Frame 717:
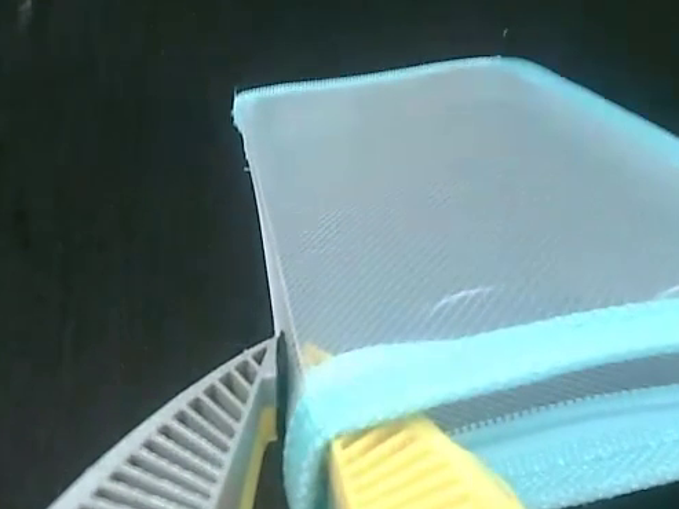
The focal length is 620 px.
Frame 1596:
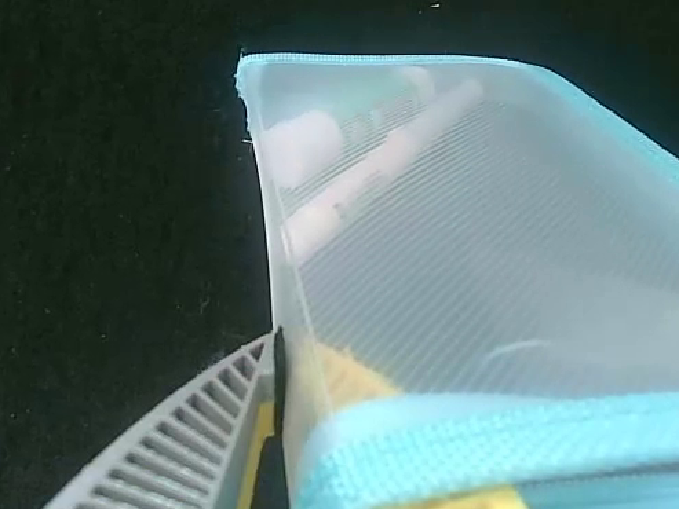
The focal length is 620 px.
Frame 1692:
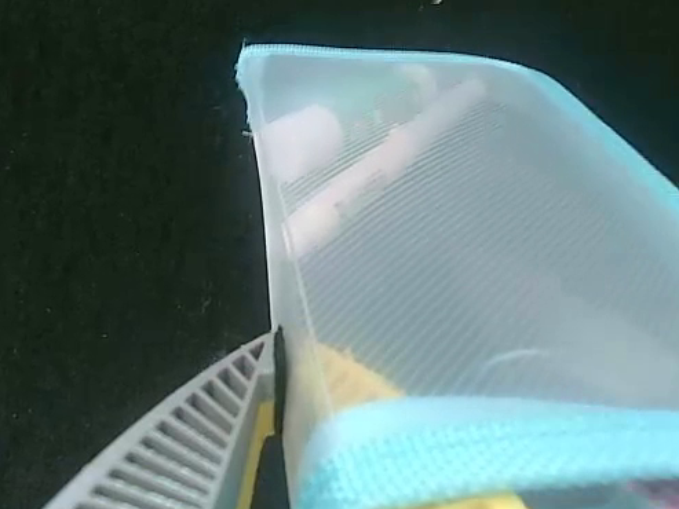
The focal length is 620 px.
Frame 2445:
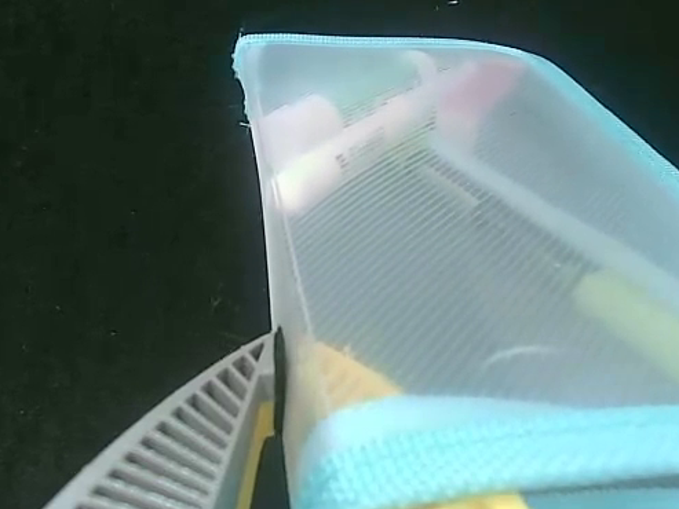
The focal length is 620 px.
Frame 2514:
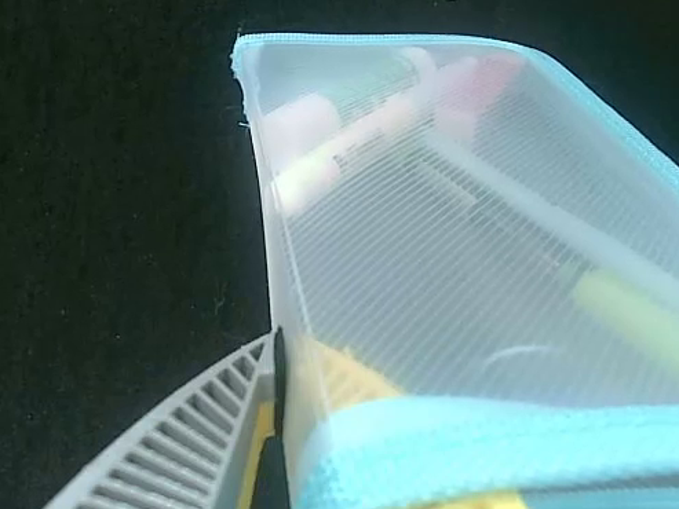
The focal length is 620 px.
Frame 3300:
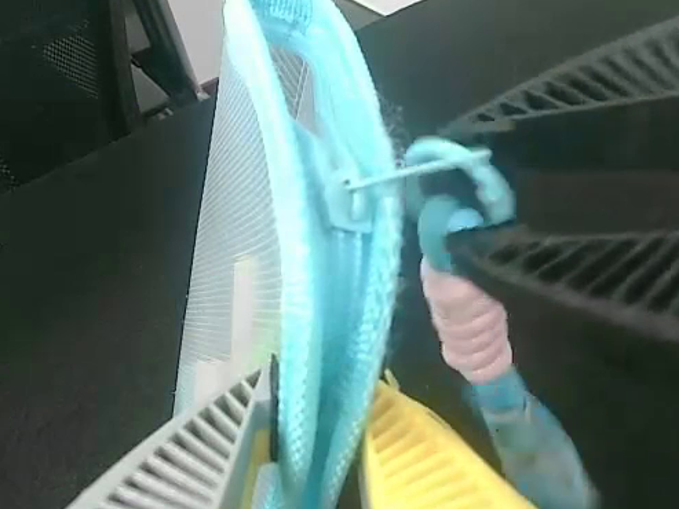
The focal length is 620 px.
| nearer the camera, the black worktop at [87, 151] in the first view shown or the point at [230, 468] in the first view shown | the point at [230, 468] in the first view shown |
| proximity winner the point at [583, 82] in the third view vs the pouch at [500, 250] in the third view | the pouch at [500, 250] in the third view |
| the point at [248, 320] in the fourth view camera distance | 10.1 inches |
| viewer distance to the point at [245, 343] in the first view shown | 11.1 inches |
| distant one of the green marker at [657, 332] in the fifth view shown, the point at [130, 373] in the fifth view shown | the point at [130, 373] in the fifth view shown |
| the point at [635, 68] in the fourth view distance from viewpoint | 11.2 inches |
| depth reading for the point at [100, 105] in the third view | 10.2 inches |
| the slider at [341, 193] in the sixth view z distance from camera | 4.6 inches |
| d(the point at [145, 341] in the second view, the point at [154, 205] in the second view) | 2.2 inches |
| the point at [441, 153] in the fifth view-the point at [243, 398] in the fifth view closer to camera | the point at [243, 398] in the fifth view |
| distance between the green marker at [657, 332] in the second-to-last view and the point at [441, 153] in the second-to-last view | 4.1 inches |
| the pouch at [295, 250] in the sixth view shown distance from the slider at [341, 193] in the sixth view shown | 0.6 inches |
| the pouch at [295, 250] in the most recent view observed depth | 4.3 inches |
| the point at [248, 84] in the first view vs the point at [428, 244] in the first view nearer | the point at [428, 244] in the first view |
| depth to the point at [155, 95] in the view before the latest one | 10.4 inches |
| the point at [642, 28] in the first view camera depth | 11.5 inches |
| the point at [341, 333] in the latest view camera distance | 4.5 inches |
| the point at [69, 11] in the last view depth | 18.1 inches |
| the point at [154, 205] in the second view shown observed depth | 10.2 inches |
